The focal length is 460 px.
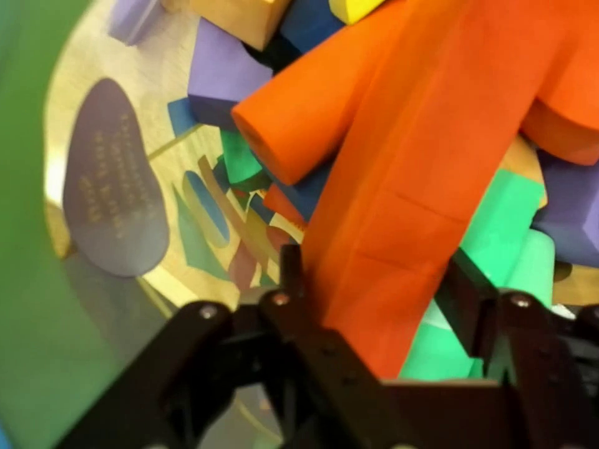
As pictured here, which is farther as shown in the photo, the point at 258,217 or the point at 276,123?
the point at 258,217

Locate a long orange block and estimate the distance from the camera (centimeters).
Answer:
(420, 174), 13.7 centimeters

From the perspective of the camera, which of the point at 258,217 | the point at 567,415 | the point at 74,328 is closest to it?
the point at 567,415

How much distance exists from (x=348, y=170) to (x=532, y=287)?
0.304 feet

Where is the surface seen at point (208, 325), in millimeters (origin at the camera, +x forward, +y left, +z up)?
(108, 22, -24)

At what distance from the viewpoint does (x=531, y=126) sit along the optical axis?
17.4 centimetres

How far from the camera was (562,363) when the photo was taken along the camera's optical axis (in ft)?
0.303

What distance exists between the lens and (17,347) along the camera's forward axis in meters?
0.087

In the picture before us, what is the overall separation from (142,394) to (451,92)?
0.364 feet

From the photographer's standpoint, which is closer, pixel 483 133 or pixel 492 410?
pixel 492 410

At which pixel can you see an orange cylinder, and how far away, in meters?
[295, 125], 0.162 meters

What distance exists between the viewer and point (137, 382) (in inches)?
3.52

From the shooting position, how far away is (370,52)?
16.1 centimetres

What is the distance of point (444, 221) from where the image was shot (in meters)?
0.144

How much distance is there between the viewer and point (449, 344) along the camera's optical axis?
0.168 meters

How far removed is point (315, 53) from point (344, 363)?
0.390ft

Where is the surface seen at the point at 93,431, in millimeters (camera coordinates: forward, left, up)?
(78, 35, -36)

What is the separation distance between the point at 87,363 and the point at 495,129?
130 millimetres

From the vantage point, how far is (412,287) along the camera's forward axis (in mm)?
149
